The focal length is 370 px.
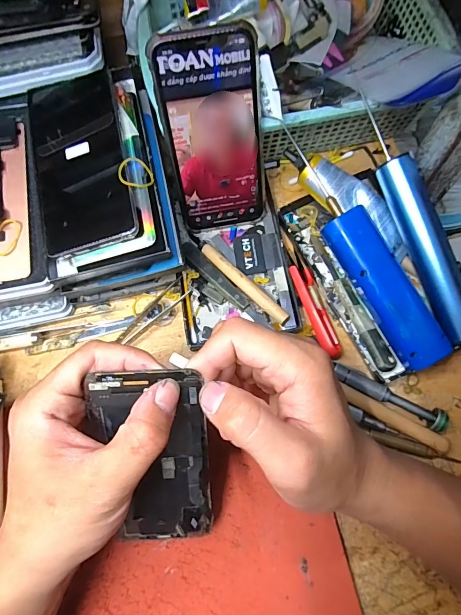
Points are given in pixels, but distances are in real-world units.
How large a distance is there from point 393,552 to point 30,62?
483 mm

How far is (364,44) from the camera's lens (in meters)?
0.377

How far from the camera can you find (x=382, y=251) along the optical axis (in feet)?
0.931

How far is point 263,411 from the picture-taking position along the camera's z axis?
0.580 ft

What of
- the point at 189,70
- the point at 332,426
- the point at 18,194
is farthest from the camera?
the point at 18,194

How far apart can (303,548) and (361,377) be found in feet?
0.429

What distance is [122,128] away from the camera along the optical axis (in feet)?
1.001

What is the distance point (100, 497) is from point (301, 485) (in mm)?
96

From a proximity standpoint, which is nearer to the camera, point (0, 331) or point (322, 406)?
point (322, 406)

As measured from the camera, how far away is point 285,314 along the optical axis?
306 millimetres

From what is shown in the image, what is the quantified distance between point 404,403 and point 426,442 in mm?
31

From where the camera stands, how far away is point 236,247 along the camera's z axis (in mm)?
344

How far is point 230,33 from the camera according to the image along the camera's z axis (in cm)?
25.1

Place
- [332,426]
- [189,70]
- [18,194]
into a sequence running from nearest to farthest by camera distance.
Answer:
[332,426] < [189,70] < [18,194]

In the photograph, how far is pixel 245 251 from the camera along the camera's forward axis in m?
0.340

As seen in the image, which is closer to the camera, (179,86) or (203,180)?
(179,86)

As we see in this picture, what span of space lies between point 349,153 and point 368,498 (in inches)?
12.40

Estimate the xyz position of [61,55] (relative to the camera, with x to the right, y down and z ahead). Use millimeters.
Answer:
(-143, -214, 315)

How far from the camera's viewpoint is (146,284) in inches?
13.33

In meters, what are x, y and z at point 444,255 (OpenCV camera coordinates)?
(0.168, -0.041, 0.291)

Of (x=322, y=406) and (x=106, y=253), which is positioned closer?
(x=322, y=406)

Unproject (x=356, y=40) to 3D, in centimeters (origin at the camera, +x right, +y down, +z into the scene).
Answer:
(13.1, -28.0, 38.8)

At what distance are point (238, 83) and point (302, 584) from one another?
35.9 cm
